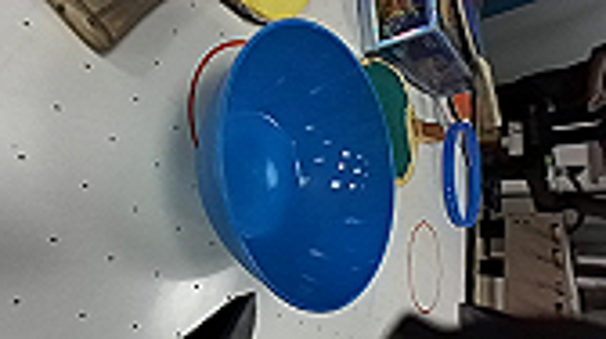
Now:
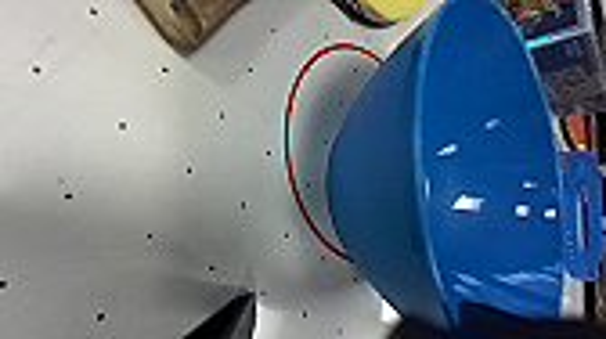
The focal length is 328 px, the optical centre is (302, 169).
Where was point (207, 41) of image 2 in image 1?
[119, 43]
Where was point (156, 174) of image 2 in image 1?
[86, 143]
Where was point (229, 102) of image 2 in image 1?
[141, 89]
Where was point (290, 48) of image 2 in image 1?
[190, 46]
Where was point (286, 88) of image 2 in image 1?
[189, 76]
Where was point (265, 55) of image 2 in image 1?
[169, 52]
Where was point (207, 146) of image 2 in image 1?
[125, 122]
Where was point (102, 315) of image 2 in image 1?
[54, 239]
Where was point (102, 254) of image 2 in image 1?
[50, 197]
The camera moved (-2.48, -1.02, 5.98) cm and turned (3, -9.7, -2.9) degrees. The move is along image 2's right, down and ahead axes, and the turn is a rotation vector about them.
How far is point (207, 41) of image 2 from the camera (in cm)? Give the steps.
In image 1: (119, 43)
Lens distortion: small
Corrected for the turn = (119, 43) rotated by (-3, 9.7, 2.9) degrees = (194, 64)
Parallax in y = 64 - 41 = 23 px
Pixels from centre = 64 - 169 = -105 px
Depth = (focal length · move down - pixels from centre · move ahead) / parallax = (328 · (-1.02) - (-105) · 5.98) / 23 = (-334.56 - (-627.9)) / 23 = 293.34 / 23 = 12.8 cm
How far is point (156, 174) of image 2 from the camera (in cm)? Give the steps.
In image 1: (86, 143)
Lens distortion: small
Corrected for the turn = (86, 143) rotated by (-3, 9.7, 2.9) degrees = (160, 153)
Parallax in y = 153 - 174 = -21 px
Pixels from centre = 153 - 169 = -16 px
Depth = (focal length · move down - pixels from centre · move ahead) / parallax = (328 · (-1.02) - (-16) · 5.98) / (-21) = (-334.56 - (-95.68)) / (-21) = -238.88 / (-21) = 11.4 cm
